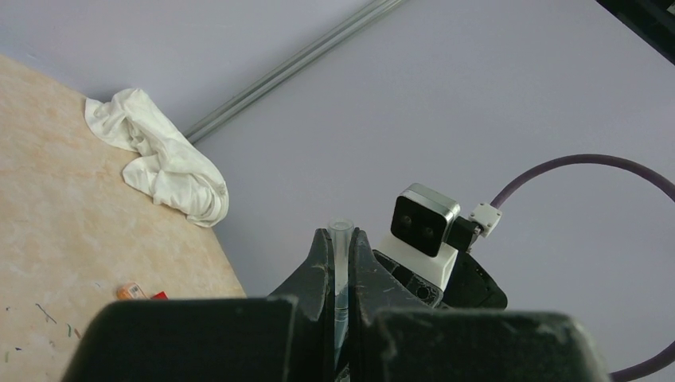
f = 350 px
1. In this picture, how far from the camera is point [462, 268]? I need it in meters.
0.301 meters
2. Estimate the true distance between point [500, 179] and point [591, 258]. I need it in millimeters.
210 millimeters
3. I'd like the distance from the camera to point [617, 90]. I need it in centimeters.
66.5 centimeters
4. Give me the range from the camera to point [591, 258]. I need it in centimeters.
61.8 centimeters
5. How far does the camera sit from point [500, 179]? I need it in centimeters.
68.2 centimeters
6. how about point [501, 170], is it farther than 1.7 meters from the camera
no
